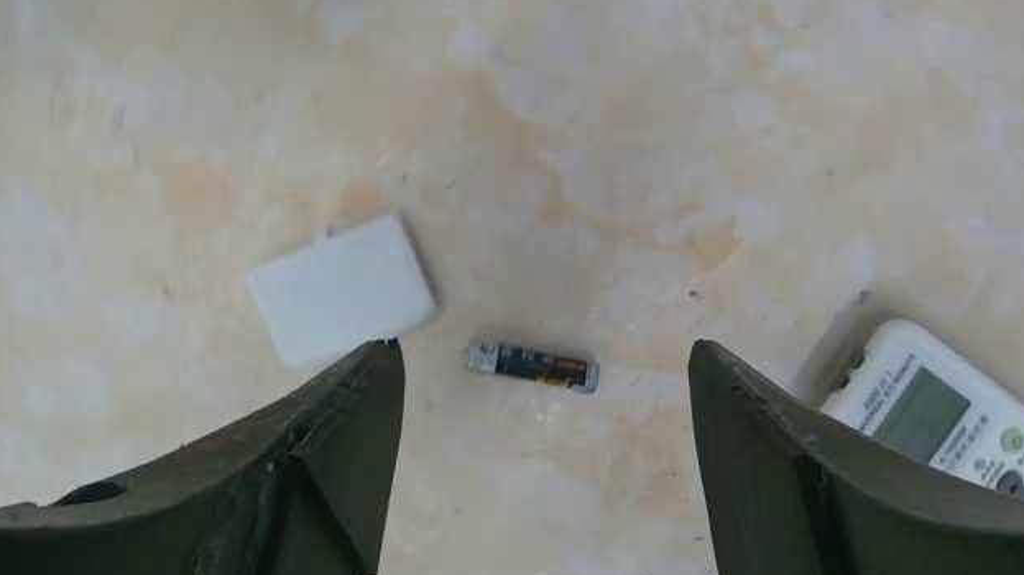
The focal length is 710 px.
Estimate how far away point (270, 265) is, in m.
0.214
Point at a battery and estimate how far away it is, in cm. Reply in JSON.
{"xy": [530, 365], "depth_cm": 22.2}
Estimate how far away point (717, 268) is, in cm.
23.5
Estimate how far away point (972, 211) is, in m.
0.245
